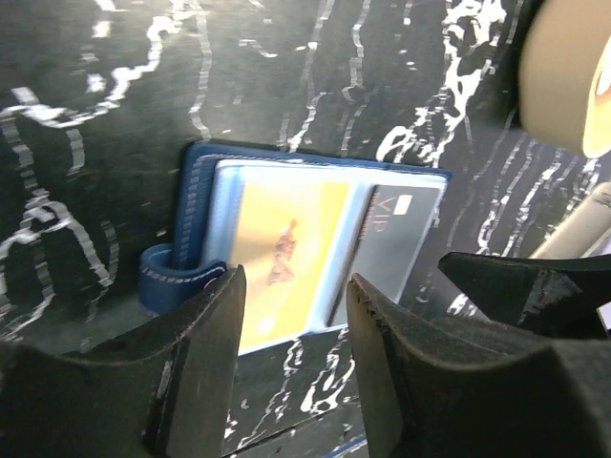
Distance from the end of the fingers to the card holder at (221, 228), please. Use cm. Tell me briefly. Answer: The fingertips are 3.5 cm from the card holder at (221, 228).
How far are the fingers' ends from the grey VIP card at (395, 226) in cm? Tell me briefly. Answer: 7.9 cm away.
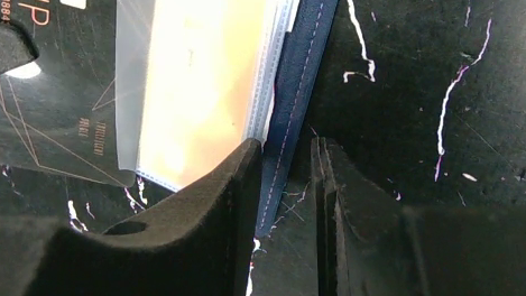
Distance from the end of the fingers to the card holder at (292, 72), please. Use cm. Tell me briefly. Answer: The fingertips are 2.6 cm from the card holder.
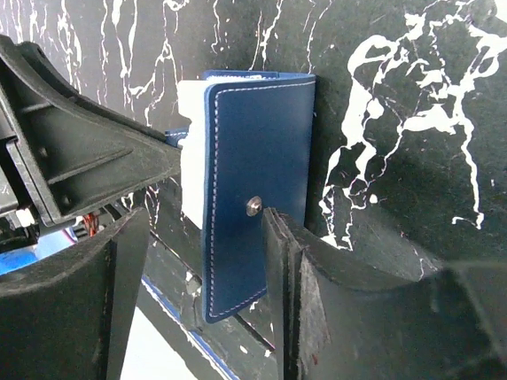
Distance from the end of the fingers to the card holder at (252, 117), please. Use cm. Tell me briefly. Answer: The fingertips are 4.5 cm from the card holder.
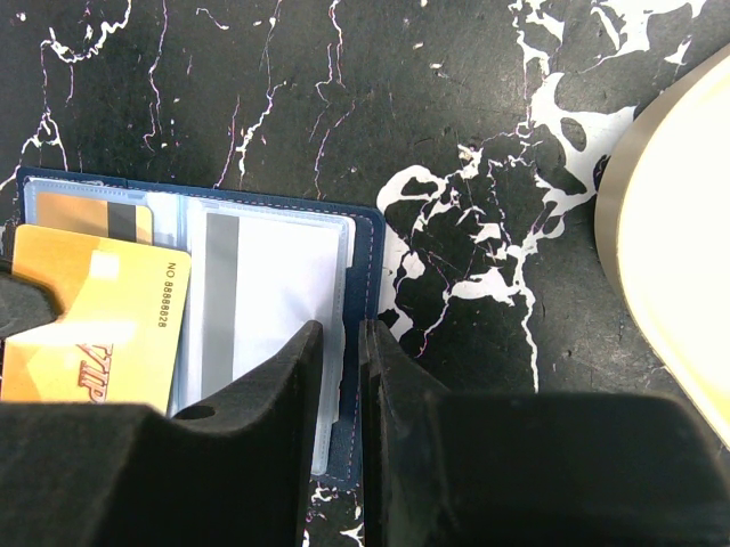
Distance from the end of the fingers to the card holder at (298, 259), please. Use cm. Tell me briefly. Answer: The fingertips are 2.7 cm from the card holder at (298, 259).
